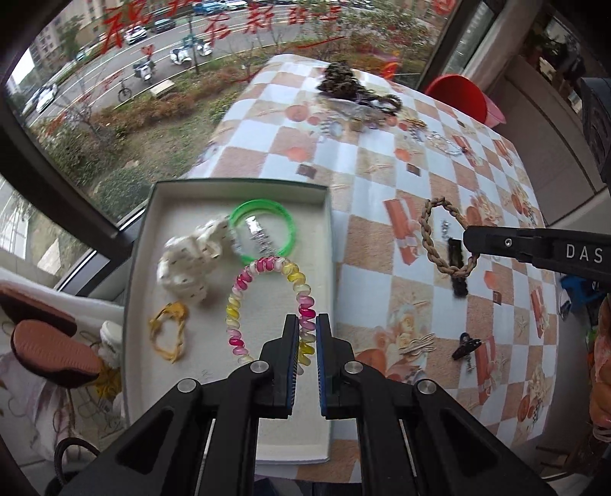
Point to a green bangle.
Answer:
(285, 221)

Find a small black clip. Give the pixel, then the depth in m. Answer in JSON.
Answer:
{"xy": [464, 345], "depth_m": 0.237}

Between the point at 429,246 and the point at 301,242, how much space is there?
153mm

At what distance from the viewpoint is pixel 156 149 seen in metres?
1.35

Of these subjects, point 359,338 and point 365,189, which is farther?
point 365,189

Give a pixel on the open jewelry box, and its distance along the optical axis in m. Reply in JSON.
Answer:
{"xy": [328, 244], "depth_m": 0.245}

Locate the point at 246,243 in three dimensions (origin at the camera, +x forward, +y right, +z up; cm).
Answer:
(25.5, -6.8, 1.9)

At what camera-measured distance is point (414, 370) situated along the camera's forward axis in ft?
0.78

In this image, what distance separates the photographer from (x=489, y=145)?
42.6cm

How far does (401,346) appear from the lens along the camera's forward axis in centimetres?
24.6

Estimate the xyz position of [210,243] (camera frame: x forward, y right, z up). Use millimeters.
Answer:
(193, -85, 15)

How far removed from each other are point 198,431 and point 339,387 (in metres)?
0.05

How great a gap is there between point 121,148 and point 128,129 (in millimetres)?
269

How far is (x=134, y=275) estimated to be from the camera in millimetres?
201

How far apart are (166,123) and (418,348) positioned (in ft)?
7.11

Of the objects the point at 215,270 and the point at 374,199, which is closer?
the point at 215,270

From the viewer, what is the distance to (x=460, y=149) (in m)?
0.39

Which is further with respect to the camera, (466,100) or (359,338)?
(466,100)

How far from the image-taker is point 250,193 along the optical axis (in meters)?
0.27

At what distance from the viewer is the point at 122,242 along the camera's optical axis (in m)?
0.59

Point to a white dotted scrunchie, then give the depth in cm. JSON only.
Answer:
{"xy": [187, 263], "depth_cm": 18.2}
